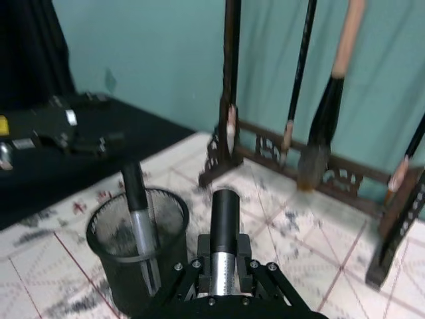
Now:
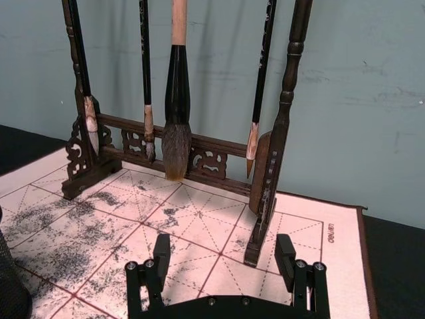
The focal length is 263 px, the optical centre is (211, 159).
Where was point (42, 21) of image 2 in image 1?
[189, 26]
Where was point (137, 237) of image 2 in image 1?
[264, 236]
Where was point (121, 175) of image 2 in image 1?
[243, 170]
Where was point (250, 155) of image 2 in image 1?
[393, 186]
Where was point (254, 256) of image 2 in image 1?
[379, 281]
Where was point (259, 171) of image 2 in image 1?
[399, 200]
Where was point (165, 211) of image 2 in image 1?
[286, 213]
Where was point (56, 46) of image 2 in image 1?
[197, 47]
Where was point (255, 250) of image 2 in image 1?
[380, 276]
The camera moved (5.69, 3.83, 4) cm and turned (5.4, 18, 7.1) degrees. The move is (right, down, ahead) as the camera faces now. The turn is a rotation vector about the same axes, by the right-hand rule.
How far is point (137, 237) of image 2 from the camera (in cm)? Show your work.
In image 1: (264, 236)
Lens distortion: small
Corrected for the turn = (264, 236) rotated by (-5.4, -18, -7.1) degrees = (192, 260)
Parallax in x = 192 - 137 = 55 px
Pixels from centre = 192 - 211 = -19 px
Depth = (focal length * move right - pixels from centre * move ahead) / parallax = (263 * 5.69 - (-19) * 4) / 55 = (1496.47 - (-76)) / 55 = 1572.47 / 55 = 28.6 cm
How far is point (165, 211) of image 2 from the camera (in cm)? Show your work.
In image 1: (286, 213)
Lens distortion: small
Corrected for the turn = (286, 213) rotated by (-5.4, -18, -7.1) degrees = (210, 232)
Parallax in x = 210 - 165 = 45 px
Pixels from centre = 210 - 211 = -1 px
Depth = (focal length * move right - pixels from centre * move ahead) / parallax = (263 * 5.69 - (-1) * 4) / 45 = (1496.47 - (-4)) / 45 = 1500.47 / 45 = 33.3 cm
